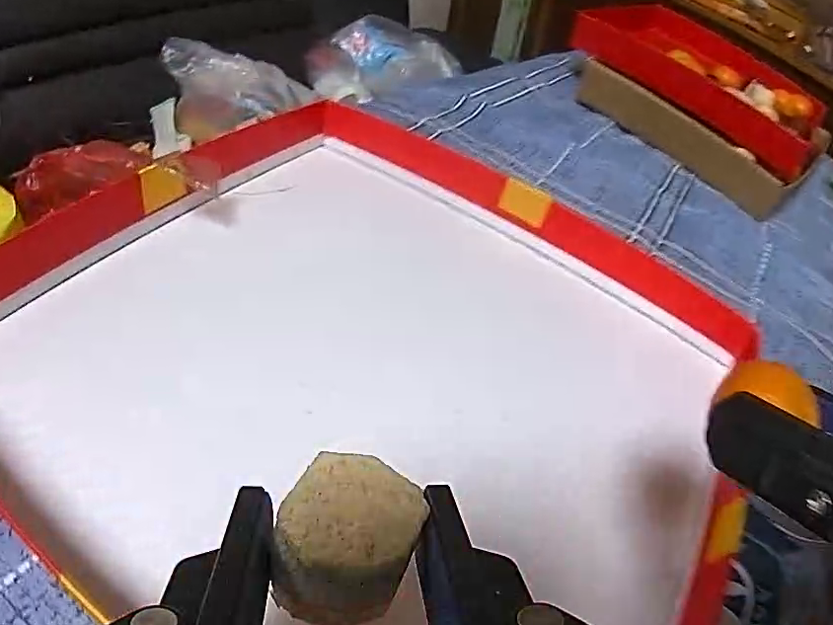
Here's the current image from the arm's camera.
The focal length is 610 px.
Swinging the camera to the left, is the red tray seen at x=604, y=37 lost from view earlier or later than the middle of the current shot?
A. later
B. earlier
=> B.
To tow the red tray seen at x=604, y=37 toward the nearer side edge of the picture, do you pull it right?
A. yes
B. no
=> A.
